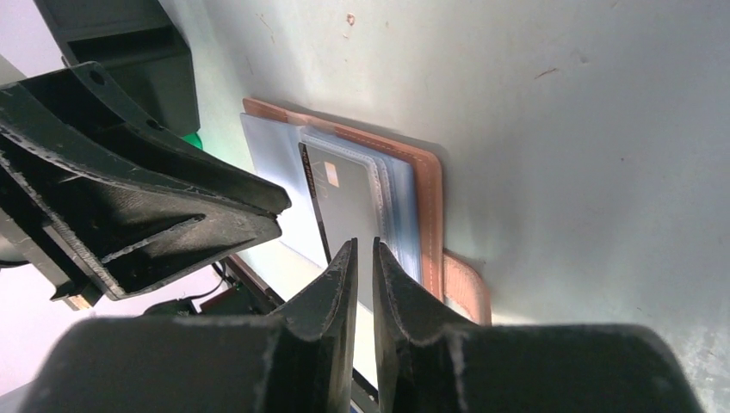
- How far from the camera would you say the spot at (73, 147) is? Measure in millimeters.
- approx. 150 mm
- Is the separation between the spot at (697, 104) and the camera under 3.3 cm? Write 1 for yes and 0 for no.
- 0
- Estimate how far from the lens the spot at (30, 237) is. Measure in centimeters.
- approx. 15.7 cm
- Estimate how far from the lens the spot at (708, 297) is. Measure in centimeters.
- approx. 7.8 cm
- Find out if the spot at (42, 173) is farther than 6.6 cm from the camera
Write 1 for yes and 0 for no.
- 1
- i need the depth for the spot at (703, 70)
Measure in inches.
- approx. 2.5 in
